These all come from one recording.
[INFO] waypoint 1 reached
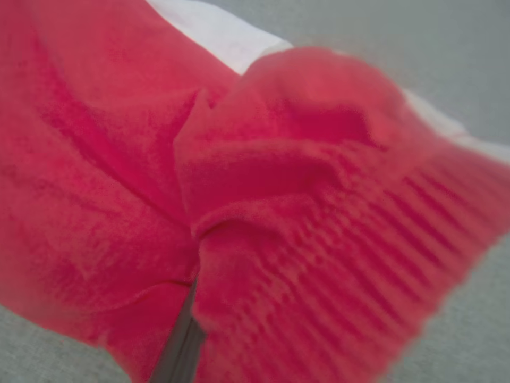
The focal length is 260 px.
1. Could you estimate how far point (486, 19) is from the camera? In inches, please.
6.7 inches
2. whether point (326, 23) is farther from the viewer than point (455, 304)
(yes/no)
yes
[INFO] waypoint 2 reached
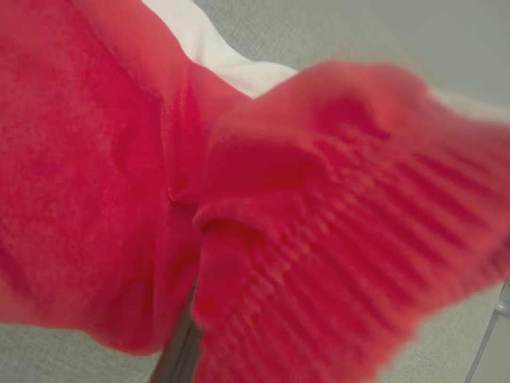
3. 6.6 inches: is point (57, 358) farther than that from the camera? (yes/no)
no
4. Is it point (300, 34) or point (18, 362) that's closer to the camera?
point (18, 362)
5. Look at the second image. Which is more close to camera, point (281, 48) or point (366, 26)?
point (281, 48)
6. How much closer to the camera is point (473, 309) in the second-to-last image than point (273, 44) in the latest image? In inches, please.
2.0 inches
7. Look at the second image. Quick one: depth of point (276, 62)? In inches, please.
6.6 inches
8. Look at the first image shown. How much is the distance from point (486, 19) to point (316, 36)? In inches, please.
4.5 inches
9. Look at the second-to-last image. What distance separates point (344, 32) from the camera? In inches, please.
6.0 inches
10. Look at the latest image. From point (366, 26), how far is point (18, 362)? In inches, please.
11.7 inches
